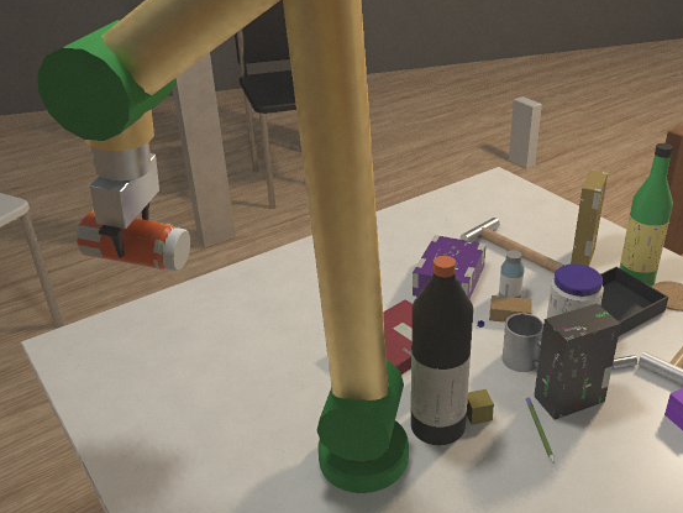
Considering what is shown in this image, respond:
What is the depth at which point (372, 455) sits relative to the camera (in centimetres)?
99.5

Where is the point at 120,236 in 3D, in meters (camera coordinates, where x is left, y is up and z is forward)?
(0.271, 0.025, 0.912)

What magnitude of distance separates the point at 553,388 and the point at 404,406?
0.803ft

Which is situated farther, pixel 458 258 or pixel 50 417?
pixel 50 417

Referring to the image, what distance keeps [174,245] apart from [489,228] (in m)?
0.874

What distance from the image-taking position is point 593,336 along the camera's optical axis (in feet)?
3.454

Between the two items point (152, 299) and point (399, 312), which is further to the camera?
point (152, 299)

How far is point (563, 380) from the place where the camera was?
1.080 metres

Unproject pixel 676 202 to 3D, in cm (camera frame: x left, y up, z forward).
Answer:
(-119.6, 19.4, 243.9)

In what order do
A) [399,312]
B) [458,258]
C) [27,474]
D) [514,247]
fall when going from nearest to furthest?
[399,312] < [458,258] < [514,247] < [27,474]

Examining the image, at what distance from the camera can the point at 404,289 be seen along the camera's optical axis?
1.449m

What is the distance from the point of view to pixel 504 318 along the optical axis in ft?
4.386

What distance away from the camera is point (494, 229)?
1.621 meters

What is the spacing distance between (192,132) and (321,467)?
1.782 m

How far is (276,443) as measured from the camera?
1122 millimetres

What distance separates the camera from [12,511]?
1.843 m

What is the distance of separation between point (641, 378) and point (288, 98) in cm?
206.4
